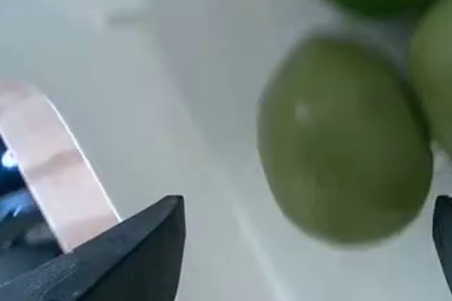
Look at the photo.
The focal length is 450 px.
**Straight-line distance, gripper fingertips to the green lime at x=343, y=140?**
0.022 m

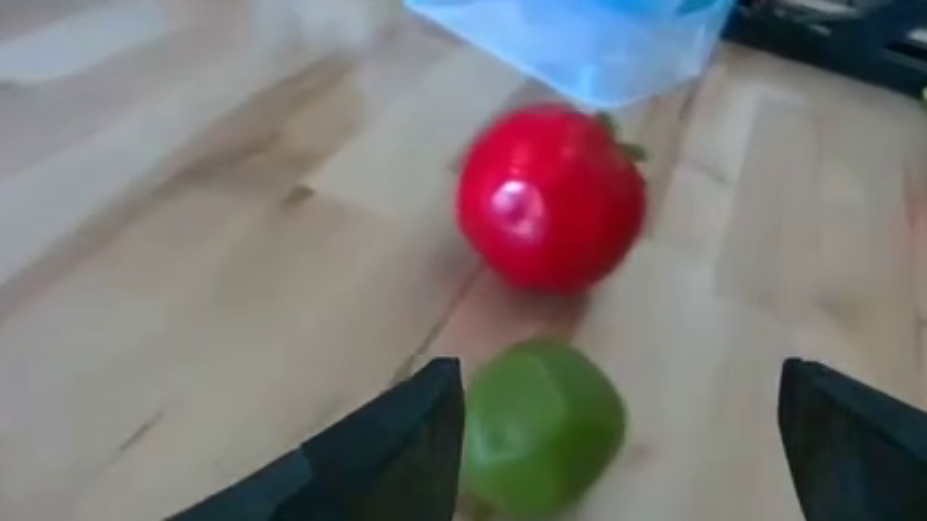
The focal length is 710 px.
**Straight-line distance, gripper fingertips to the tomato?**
0.134 m

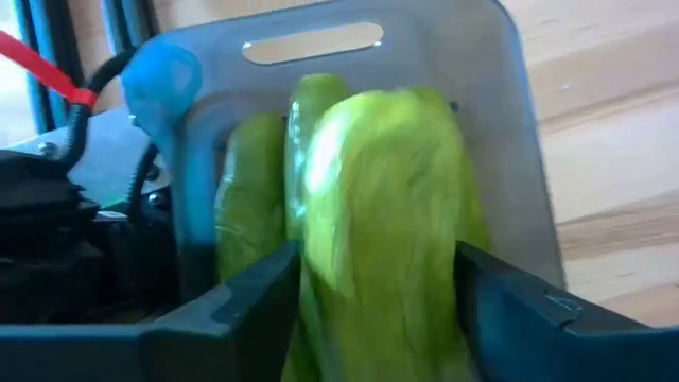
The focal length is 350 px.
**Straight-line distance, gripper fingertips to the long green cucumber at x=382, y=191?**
0.029 m

